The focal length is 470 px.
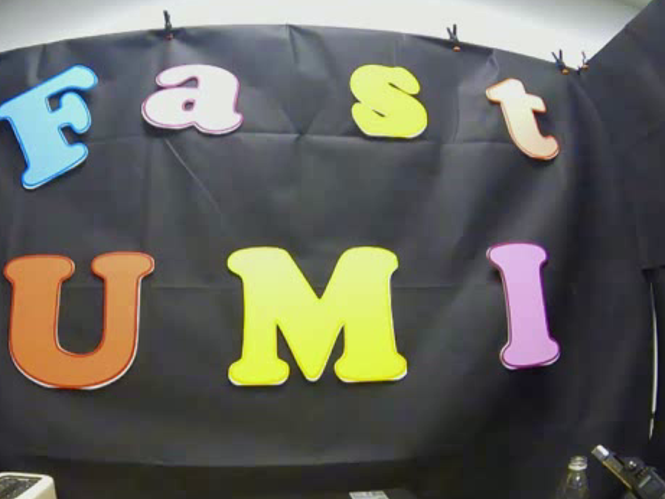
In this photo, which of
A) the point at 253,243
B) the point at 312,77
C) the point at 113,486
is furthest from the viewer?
the point at 312,77

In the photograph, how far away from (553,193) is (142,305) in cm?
92.5

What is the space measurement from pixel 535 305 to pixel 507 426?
27.8cm

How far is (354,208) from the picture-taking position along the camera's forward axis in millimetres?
927

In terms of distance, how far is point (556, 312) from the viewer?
0.900 metres

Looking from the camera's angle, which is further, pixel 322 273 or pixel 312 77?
pixel 312 77

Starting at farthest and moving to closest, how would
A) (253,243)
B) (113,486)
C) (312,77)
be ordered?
(312,77) → (253,243) → (113,486)

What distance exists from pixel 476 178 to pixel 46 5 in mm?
1467

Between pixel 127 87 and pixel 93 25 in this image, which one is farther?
pixel 93 25

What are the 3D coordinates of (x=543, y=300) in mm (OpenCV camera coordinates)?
(451, 98, 900)

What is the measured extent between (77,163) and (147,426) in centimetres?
62.0

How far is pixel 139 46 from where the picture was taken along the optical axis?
966mm

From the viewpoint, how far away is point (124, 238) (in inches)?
31.79

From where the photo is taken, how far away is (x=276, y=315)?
0.801m

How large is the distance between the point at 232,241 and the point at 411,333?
38.5 cm

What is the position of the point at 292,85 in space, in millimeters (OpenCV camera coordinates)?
(-69, -428, 1003)

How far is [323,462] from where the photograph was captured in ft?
2.343

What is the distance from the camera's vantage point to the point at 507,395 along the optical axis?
0.824 m

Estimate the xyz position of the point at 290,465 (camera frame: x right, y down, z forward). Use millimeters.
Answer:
(-55, 411, 701)

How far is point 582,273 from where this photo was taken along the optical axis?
3.077 feet

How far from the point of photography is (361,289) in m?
0.851

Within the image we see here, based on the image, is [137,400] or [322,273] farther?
[322,273]

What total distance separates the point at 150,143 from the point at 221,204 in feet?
0.713
